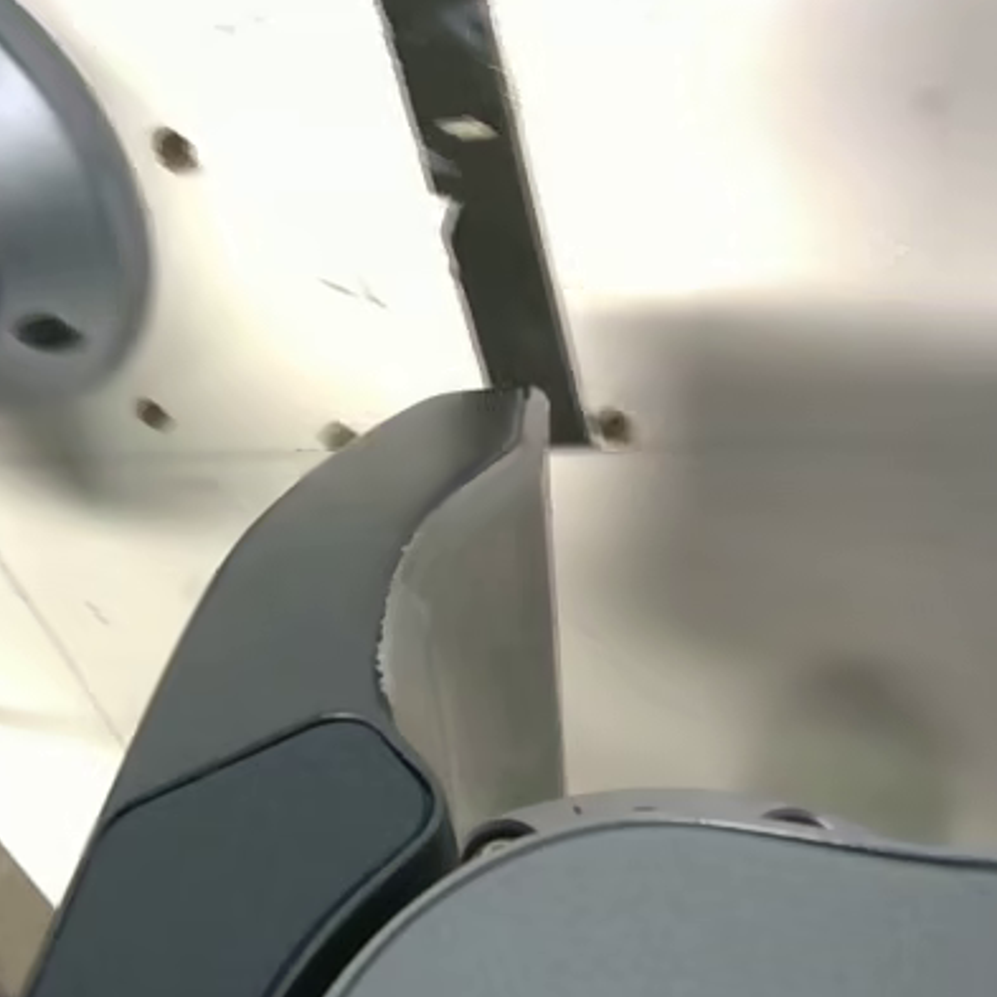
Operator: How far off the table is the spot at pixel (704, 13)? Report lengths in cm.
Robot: 0.0 centimeters
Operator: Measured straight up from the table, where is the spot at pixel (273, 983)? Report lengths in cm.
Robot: 14.7 centimeters
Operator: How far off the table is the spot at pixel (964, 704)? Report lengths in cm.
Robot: 0.0 centimeters
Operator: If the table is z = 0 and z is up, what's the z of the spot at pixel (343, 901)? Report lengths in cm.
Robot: 14.1 centimeters
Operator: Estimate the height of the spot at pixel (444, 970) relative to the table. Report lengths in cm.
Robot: 14.5 centimeters
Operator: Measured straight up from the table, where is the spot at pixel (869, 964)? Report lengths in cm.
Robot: 13.9 centimeters
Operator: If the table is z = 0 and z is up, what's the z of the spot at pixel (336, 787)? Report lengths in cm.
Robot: 13.3 centimeters
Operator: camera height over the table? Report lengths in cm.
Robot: 17.0 centimeters
